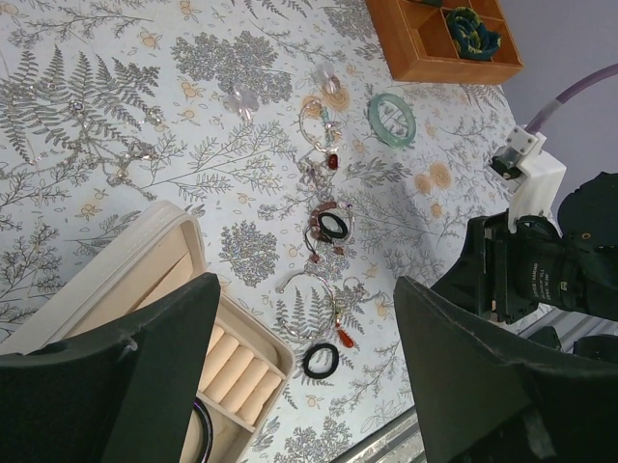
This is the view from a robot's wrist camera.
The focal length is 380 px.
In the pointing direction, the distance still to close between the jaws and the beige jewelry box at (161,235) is 0.05 metres.
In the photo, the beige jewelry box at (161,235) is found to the left of the gripper.
